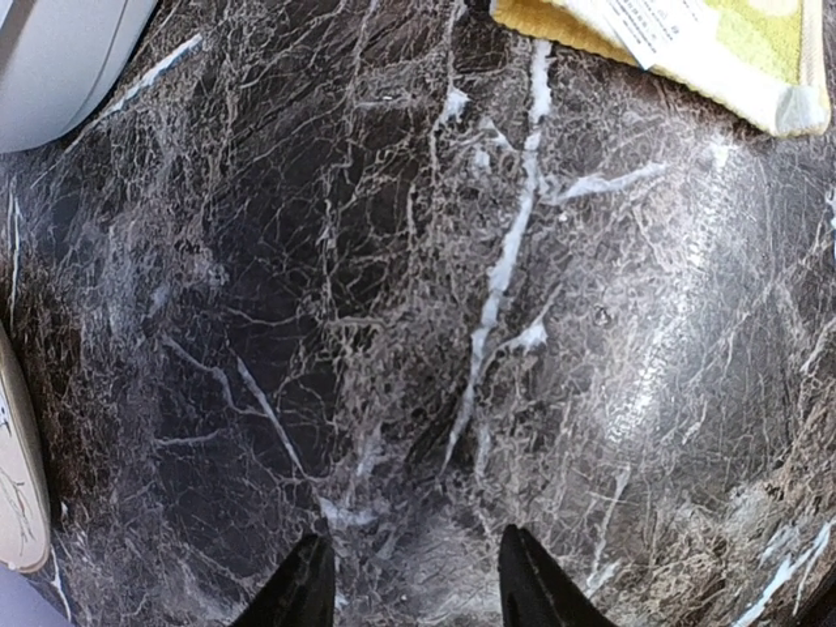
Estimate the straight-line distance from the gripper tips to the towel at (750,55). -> 16.8 centimetres, roughly.
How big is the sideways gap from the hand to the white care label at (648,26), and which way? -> 6.2 centimetres to the right or so.
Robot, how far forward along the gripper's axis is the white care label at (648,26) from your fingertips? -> 5.2 centimetres or so.
